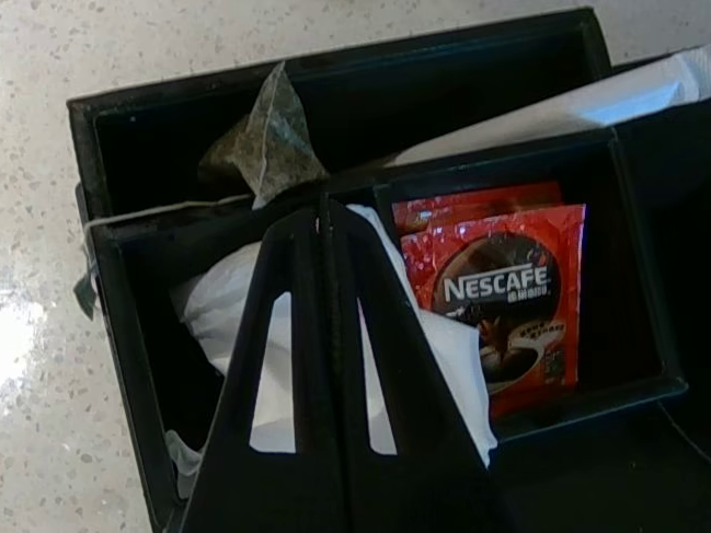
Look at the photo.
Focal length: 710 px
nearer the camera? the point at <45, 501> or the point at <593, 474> The point at <45, 501>
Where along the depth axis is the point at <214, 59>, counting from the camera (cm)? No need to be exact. Approximately 31 cm
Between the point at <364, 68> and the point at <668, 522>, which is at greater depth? The point at <668, 522>
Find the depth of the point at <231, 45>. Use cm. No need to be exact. Approximately 32 cm
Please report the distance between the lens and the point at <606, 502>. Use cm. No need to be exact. Approximately 28 cm
